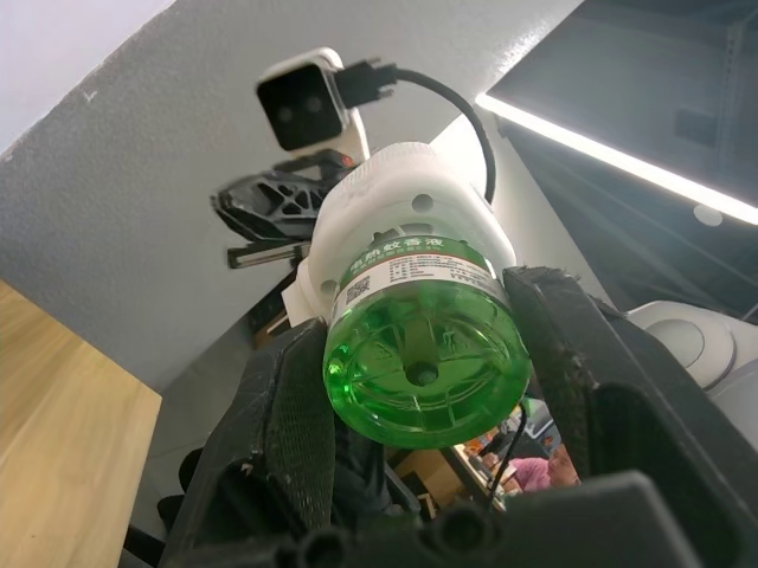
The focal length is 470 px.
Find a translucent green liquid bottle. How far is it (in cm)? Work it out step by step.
Location: (428, 360)
Opposite edges: (379, 245), (453, 442)
Apparent span = √((453 - 379)² + (442 - 245)²) = 210 px
True span ≈ 4.8 cm
Distance from the camera = focal length · true span / apparent span = 470 · 4.8 / 210 = 10.7 cm
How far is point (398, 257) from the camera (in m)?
0.10
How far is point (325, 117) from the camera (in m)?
0.23
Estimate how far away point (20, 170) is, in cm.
59.1
